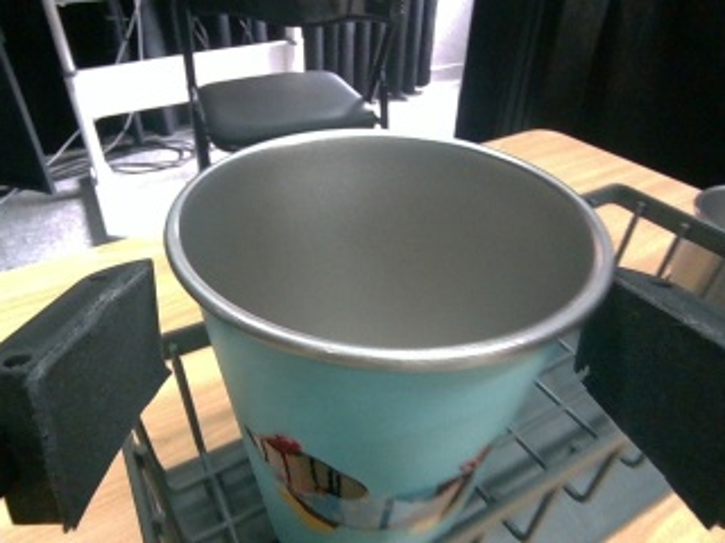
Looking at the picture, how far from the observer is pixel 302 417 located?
0.084m

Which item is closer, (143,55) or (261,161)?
(261,161)

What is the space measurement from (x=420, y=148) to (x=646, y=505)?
17.9cm

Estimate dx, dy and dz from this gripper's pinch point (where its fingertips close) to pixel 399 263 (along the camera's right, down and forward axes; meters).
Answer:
(0.010, -0.010, 0.033)

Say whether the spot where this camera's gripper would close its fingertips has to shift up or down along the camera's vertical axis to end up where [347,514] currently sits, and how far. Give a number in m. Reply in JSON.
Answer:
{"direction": "down", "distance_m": 0.045}

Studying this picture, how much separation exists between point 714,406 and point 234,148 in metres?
1.009

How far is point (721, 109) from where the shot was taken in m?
1.170

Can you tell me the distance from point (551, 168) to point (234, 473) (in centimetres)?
42.0

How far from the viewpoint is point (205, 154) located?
103.4 cm

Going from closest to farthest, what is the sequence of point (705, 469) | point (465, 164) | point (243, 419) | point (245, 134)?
point (705, 469) → point (243, 419) → point (465, 164) → point (245, 134)

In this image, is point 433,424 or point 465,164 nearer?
point 433,424

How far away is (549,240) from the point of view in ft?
0.374

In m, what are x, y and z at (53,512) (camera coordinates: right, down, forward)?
(-0.041, 0.032, 0.062)

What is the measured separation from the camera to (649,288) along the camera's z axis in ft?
0.268

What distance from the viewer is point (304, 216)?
0.136 metres

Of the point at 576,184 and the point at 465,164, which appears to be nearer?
the point at 465,164

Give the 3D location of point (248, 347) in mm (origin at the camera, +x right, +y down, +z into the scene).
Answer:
(-18, 12, 78)

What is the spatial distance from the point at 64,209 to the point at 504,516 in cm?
177.2

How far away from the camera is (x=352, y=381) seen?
0.241 feet

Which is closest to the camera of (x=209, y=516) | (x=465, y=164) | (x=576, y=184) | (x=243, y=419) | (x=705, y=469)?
(x=705, y=469)

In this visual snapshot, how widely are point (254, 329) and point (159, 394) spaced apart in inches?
8.36

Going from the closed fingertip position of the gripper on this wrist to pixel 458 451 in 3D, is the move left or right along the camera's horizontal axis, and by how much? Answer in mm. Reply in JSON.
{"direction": "right", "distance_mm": 17}

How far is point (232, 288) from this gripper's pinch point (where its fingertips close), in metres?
0.034

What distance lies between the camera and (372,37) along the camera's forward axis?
209.3cm

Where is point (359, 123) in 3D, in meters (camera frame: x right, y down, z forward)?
(-0.009, -0.321, 1.067)

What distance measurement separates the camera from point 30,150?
1.304 m
